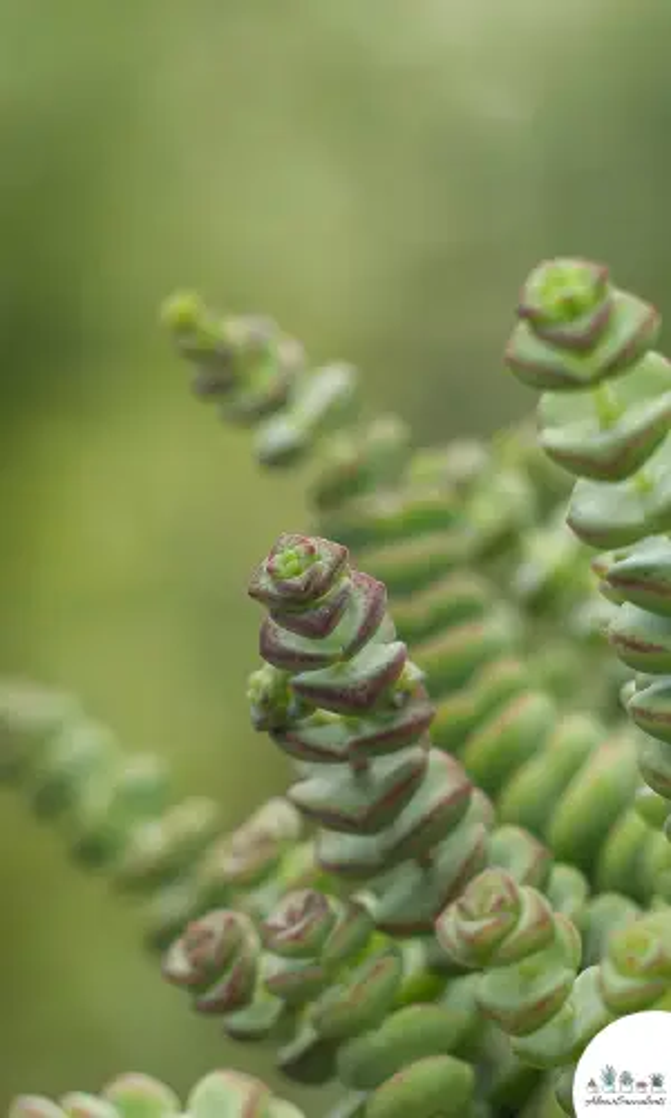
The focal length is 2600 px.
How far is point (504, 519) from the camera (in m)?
0.319
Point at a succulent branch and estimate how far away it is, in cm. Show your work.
Location: (361, 736)
Edges: (285, 535), (428, 929)
Apparent size = √((428 − 285)² + (929 − 535)²) = 419 px
Real size ≈ 3.5 cm
Depth = focal length × real size / apparent size = 2600 × 3.5 / 419 = 21.7 cm
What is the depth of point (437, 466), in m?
0.321
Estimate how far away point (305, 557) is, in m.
0.201
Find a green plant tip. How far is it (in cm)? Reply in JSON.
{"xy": [564, 291], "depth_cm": 19.6}
